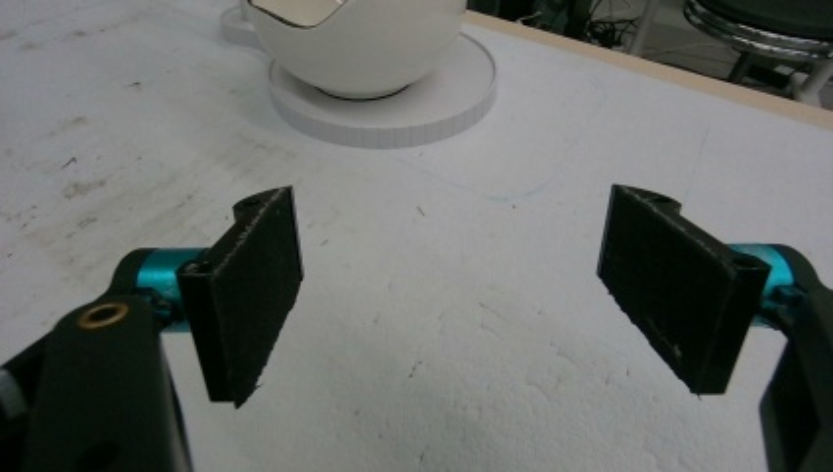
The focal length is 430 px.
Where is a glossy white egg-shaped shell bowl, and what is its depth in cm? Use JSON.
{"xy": [360, 46], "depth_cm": 23.0}
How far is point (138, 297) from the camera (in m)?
0.072
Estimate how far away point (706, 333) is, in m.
0.076
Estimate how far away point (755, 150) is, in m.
0.276
